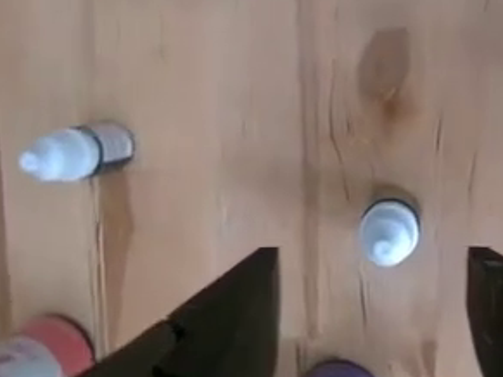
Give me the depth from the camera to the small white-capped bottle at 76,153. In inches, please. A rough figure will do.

7 inches.

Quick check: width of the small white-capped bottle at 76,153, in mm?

17 millimetres.

